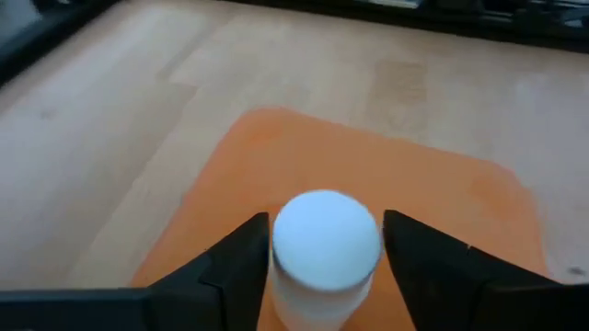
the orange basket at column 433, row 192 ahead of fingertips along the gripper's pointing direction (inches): 3
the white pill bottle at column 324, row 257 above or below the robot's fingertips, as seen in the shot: below
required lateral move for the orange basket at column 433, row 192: right
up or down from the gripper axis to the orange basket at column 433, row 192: down
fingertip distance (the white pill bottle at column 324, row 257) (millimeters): 21
